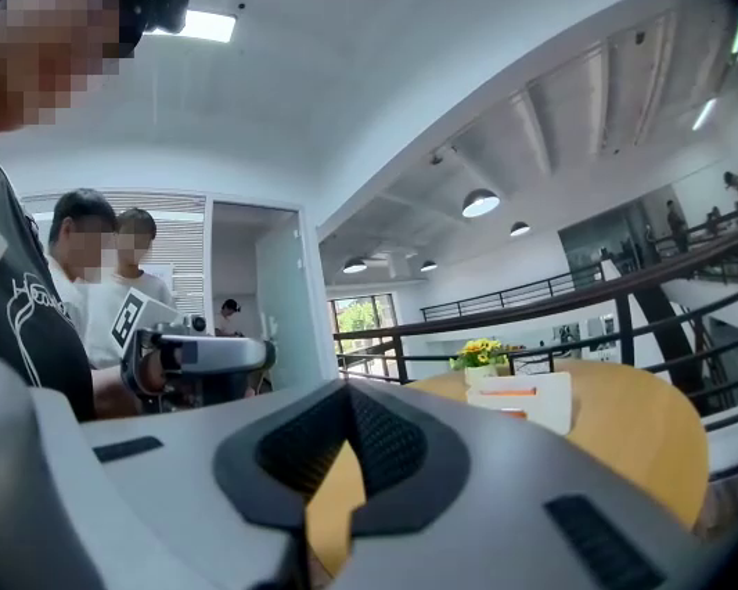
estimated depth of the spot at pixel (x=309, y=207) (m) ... 1.8
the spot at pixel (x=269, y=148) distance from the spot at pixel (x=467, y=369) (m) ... 2.3
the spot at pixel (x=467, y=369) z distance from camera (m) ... 0.7
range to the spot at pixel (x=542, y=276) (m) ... 4.0
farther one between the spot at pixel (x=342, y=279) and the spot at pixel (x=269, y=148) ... spot at pixel (x=342, y=279)
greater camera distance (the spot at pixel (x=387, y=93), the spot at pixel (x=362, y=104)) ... spot at pixel (x=362, y=104)
